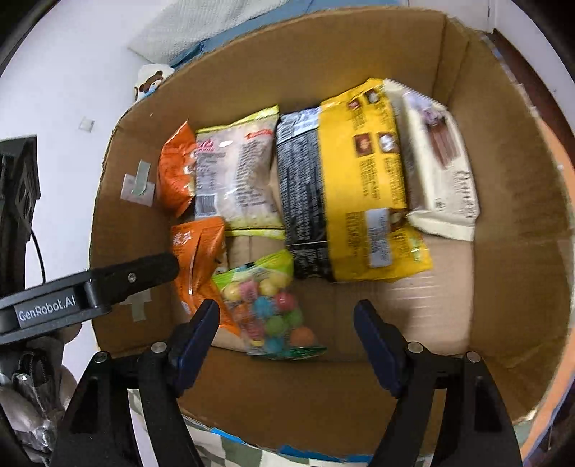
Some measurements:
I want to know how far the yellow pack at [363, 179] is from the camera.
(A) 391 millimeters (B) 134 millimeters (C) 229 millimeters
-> B
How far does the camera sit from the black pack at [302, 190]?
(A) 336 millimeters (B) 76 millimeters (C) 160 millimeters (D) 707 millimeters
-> C
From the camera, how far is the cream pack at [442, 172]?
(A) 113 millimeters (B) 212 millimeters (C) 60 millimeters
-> A
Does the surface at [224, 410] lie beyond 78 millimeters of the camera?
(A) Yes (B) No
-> A
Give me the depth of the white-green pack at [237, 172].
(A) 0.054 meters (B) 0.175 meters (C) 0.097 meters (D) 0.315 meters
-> B
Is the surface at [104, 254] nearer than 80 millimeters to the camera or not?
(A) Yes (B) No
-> B
